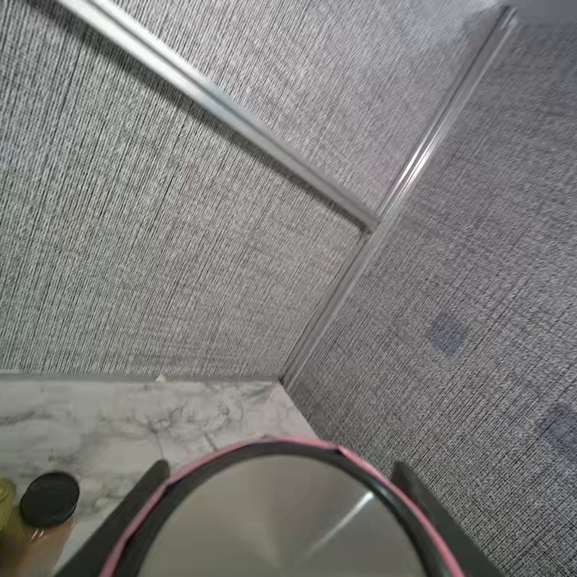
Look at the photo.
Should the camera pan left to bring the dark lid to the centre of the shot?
Yes
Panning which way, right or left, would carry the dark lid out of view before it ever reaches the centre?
Right
